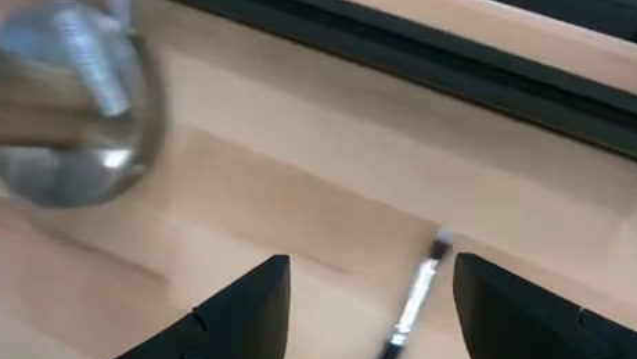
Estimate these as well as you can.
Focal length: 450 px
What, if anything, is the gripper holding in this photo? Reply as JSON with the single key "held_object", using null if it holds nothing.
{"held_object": null}
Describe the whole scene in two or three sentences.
The blurry view looks down on a light tan, wood-like surface with a dark strip running across the upper right. A shiny, rounded metal object is at the upper left, partly cut off by the edge. A thin black and silver brush-like item lies near the bottom, between dark gripper fingers.
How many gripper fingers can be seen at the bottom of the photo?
Two fingers
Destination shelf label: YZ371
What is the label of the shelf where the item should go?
YZ371
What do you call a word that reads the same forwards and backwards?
It is called a palindrome.
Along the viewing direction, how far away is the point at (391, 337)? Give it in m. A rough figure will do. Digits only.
0.20
